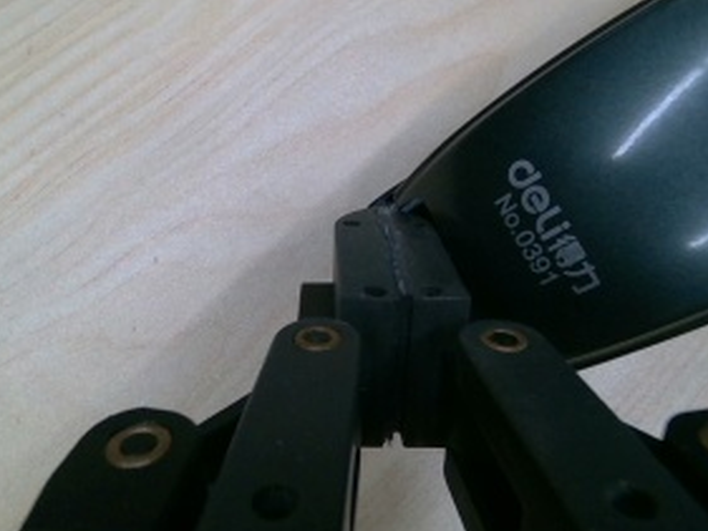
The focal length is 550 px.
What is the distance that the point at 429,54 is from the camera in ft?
0.45

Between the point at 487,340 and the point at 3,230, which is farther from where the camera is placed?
the point at 3,230

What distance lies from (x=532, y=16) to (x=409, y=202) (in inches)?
2.78

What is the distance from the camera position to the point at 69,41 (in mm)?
132

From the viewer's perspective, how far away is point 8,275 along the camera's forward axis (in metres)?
0.12

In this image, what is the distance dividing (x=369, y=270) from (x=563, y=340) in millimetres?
35

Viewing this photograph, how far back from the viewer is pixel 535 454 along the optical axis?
0.06 metres

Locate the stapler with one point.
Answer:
(676, 132)

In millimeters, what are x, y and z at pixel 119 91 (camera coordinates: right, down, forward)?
(-57, -42, 130)

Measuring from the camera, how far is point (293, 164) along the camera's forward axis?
0.13m

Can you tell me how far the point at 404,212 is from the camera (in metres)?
0.11

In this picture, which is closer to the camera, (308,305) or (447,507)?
(308,305)

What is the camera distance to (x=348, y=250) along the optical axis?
0.09 meters

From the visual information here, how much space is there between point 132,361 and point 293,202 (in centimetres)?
5.0

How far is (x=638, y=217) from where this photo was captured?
3.28 inches

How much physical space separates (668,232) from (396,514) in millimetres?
75

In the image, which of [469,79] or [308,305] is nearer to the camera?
[308,305]

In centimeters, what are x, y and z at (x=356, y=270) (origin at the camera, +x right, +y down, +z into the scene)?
(0.0, 0.1, 8.8)
